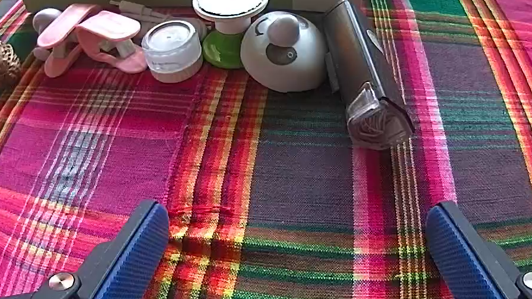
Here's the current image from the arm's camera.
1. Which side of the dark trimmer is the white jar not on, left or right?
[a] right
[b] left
[a]
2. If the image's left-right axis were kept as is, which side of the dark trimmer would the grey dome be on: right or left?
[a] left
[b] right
[a]
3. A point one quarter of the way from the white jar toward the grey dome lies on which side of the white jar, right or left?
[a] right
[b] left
[a]
